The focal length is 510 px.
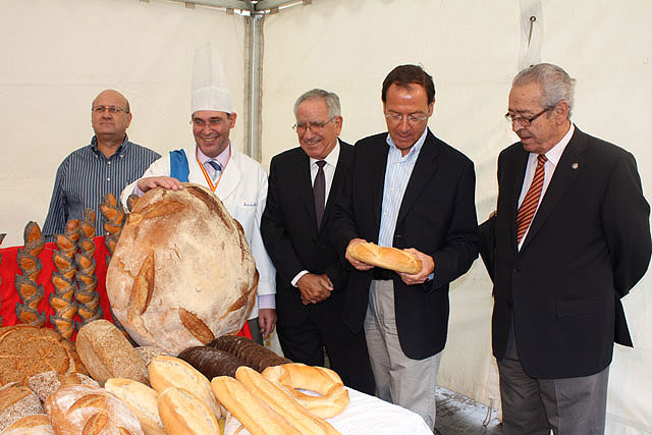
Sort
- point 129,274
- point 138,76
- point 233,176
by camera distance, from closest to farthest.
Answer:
point 129,274
point 233,176
point 138,76

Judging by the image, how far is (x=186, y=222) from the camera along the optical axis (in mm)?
1515

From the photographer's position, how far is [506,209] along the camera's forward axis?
2.12m

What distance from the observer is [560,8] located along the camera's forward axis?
256 cm

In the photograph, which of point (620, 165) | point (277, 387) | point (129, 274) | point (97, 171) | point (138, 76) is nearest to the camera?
point (277, 387)

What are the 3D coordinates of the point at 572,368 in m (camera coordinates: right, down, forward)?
(0.94, 0.57, 1.95)

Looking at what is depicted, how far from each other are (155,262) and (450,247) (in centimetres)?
117

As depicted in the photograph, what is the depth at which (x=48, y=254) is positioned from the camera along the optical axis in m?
1.63

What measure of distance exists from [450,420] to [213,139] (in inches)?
89.0

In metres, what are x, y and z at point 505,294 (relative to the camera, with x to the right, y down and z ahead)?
(0.73, 0.32, 2.09)

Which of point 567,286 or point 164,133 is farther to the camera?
point 164,133

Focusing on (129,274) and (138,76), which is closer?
(129,274)

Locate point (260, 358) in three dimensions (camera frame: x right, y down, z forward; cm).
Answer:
(-18, 38, 139)

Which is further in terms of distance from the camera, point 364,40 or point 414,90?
point 364,40

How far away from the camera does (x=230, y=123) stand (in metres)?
2.48

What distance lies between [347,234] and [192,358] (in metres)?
0.92

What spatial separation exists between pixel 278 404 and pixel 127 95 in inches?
127

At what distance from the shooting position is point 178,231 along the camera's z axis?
1489mm

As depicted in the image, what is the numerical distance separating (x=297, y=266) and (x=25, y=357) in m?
1.31

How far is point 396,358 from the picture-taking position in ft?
7.07

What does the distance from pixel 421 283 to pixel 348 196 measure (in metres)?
0.51

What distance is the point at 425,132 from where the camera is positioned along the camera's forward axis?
2.18 m

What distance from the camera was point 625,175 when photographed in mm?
1825
